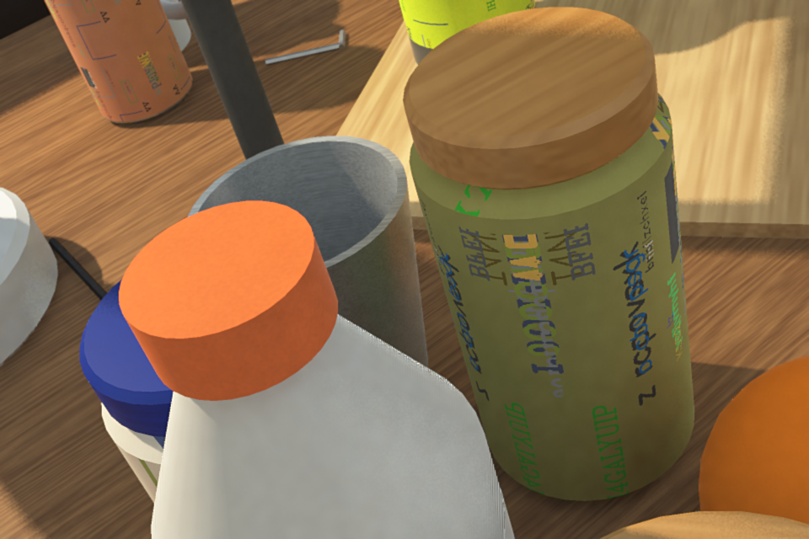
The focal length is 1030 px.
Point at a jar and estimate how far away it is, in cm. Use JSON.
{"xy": [559, 244], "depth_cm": 23.9}
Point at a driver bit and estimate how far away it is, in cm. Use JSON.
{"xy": [77, 269], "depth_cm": 45.8}
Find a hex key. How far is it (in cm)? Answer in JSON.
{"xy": [310, 51], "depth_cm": 56.4}
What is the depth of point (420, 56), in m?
0.507
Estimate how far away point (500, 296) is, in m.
0.255
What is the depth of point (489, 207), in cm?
23.8
